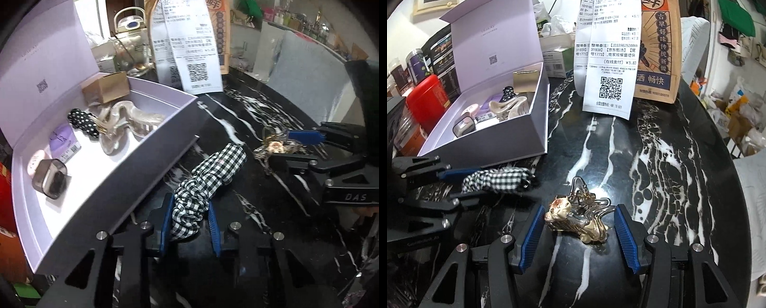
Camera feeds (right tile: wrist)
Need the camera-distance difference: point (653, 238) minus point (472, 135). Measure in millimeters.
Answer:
-86 mm
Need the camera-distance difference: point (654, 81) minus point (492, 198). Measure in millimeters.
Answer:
52 mm
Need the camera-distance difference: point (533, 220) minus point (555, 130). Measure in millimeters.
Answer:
-129 mm
